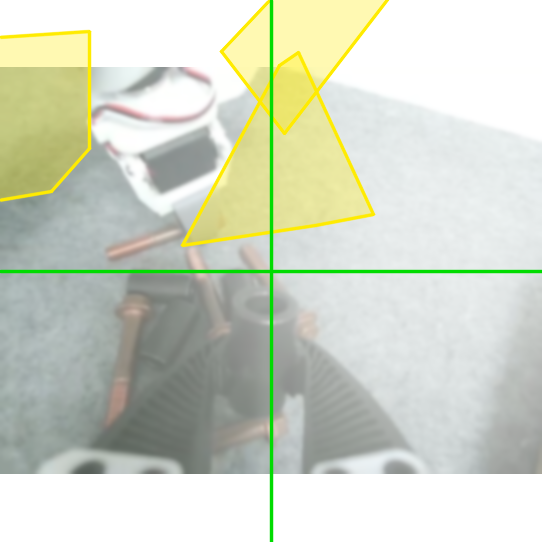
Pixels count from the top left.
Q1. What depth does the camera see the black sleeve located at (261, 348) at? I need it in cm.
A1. about 10.7cm

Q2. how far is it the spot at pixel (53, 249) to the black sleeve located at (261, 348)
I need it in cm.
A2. about 18.7cm

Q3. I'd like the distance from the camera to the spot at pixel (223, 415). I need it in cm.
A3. about 18.0cm

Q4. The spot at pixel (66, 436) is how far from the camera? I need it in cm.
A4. about 17.0cm

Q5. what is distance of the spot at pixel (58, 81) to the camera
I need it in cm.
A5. about 35.5cm

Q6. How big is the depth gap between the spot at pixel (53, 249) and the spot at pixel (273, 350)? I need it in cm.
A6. about 12.6cm

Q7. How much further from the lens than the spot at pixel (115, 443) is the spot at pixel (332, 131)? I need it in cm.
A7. about 25.7cm

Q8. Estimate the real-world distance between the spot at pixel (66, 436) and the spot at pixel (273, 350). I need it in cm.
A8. about 12.3cm

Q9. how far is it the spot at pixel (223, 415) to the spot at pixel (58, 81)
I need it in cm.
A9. about 35.1cm

